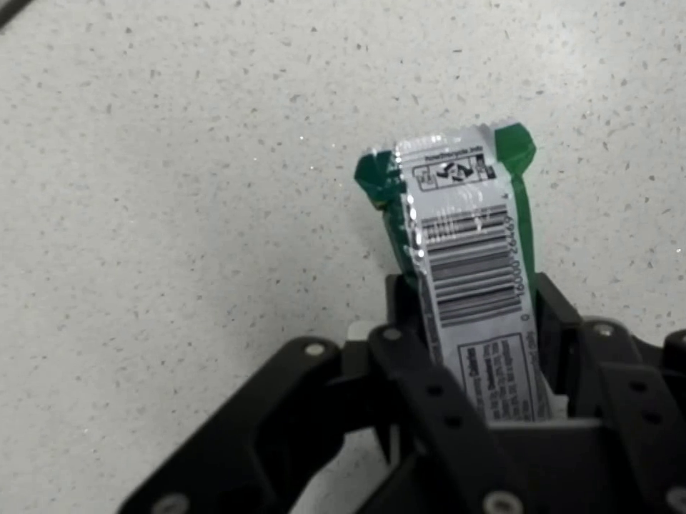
Quick sanity check: the candy bar at 471,258 more than 7.9 cm out from the camera? Write 1 for yes and 0 for no.
1
Between point 189,348 and the candy bar at 471,258, how far is it in cm?
18.0 cm
Pick the farther one: point 35,93 or point 406,285.
Point 35,93
How far apart, point to point, are point 527,293 and point 406,285 in cm?
3.4 cm
